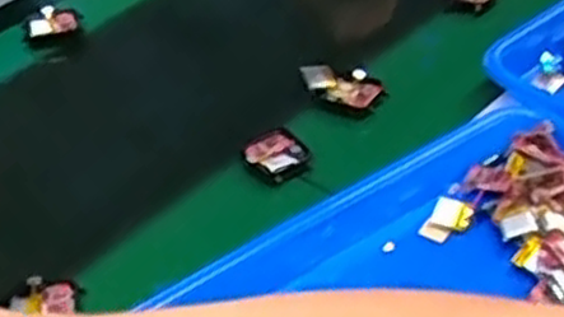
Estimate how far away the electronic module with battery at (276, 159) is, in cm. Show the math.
Edges: (250, 170), (303, 143)
Actual size ≈ 3.9 cm
Size in the image = sqrt((303 - 250)^2 + (170 - 143)^2) = 59 px
Focal length ≈ 940 px
Distance = focal length * actual size / size in the image = 940 * 3.9 / 59 = 62.1 cm
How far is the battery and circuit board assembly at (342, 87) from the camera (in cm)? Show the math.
Edges: (303, 82), (386, 92)
Actual size ≈ 5.9 cm
Size in the image = sqrt((386 - 303)^2 + (92 - 82)^2) = 84 px
Distance = focal length * actual size / size in the image = 940 * 5.9 / 84 = 66.0 cm
